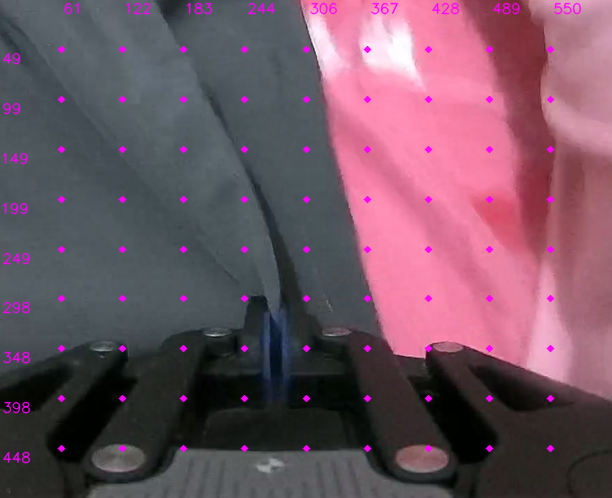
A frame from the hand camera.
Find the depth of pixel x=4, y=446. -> Roughly 5.6 centimetres.
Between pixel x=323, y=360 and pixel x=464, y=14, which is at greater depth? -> Pixel x=464, y=14.
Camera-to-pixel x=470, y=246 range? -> Approximately 20.8 centimetres.
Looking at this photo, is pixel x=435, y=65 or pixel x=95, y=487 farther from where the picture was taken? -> Pixel x=435, y=65 is more distant.
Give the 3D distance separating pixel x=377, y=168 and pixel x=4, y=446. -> Looks like 18.8 centimetres.
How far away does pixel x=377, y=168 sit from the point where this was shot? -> Looks like 21.9 centimetres.
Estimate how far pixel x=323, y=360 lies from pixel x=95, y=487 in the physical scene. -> Approximately 5.3 centimetres.
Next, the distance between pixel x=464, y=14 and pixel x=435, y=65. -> My estimate is 4.2 centimetres.
